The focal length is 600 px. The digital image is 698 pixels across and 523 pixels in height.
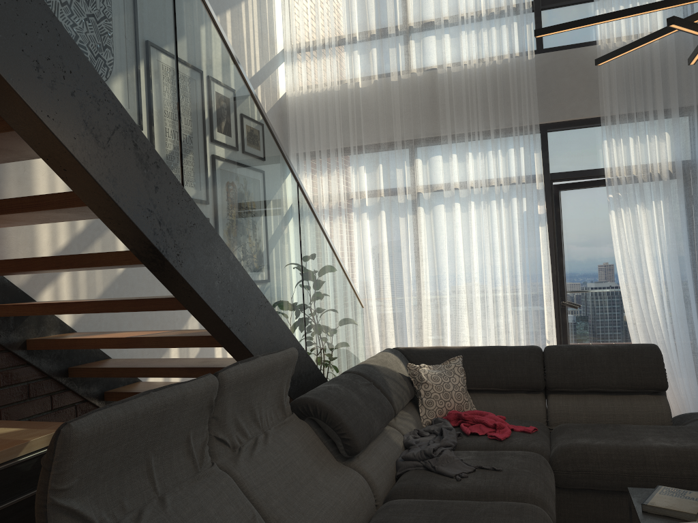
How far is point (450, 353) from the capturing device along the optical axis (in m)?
3.82

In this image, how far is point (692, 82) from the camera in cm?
473

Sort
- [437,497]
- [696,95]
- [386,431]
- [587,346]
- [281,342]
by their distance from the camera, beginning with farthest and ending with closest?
[696,95]
[587,346]
[386,431]
[281,342]
[437,497]

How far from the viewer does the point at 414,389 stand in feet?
11.5

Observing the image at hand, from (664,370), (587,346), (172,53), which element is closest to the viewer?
(172,53)

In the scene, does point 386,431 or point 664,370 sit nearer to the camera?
point 386,431

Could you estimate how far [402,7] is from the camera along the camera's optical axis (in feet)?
18.0

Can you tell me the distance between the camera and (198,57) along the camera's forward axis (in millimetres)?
2248

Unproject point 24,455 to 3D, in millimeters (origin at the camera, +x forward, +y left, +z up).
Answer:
(2087, 1122, -672)

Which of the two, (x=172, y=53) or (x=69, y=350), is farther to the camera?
(x=69, y=350)

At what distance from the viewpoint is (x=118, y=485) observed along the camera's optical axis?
1.50 meters

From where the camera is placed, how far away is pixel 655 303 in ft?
15.7

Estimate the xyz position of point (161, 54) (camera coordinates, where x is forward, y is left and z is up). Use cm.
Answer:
(202, 63, 69)

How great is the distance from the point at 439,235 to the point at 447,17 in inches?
77.9

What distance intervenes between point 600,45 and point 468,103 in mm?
1153

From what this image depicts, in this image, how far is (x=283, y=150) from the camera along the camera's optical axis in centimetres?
294

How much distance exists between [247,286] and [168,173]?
0.63 m

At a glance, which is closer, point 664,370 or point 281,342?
point 281,342

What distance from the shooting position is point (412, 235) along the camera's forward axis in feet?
17.9

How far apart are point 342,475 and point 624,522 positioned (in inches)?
54.4

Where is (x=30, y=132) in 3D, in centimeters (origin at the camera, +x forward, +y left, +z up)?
(150, 79, 32)

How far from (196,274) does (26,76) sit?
2.77 ft

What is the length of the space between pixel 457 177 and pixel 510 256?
0.87m
